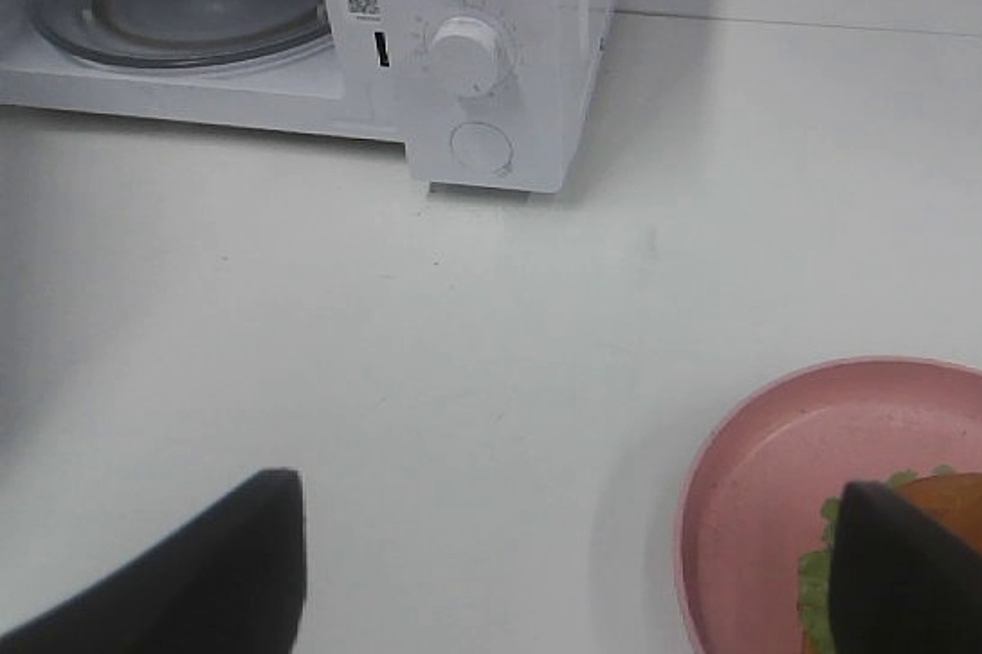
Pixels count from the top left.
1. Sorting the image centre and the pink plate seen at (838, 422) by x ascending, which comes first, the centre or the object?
The centre.
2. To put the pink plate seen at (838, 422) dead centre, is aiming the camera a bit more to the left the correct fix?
No.
